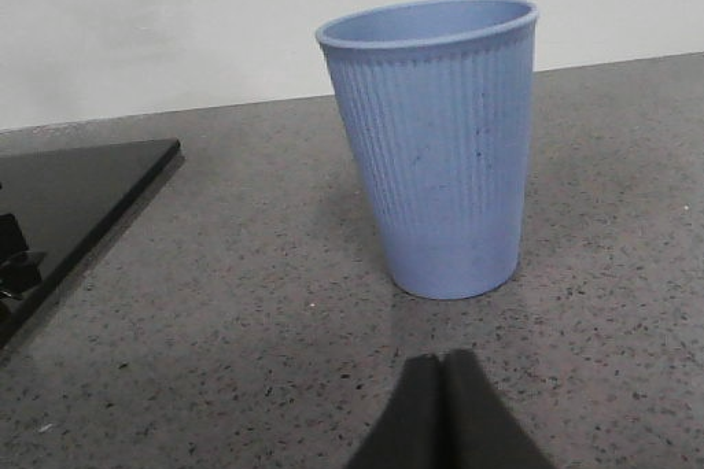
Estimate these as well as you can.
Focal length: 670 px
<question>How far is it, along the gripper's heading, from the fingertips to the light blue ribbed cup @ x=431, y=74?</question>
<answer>about 0.125 m</answer>
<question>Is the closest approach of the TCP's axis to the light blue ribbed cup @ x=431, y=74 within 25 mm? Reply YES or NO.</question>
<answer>NO</answer>
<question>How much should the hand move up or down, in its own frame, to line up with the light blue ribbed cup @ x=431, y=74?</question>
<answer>up 0.038 m</answer>
